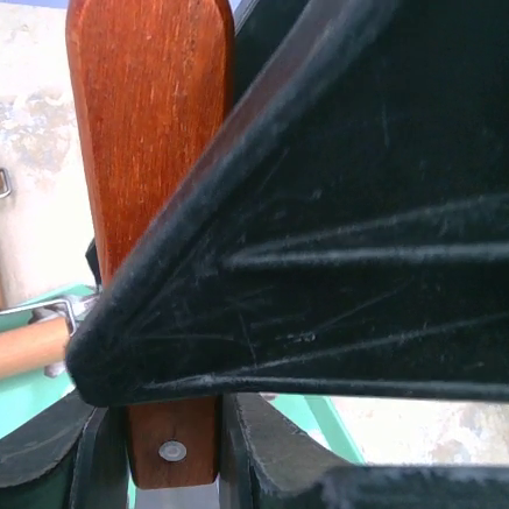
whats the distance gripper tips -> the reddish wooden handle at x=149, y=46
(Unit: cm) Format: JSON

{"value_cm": 9.7}

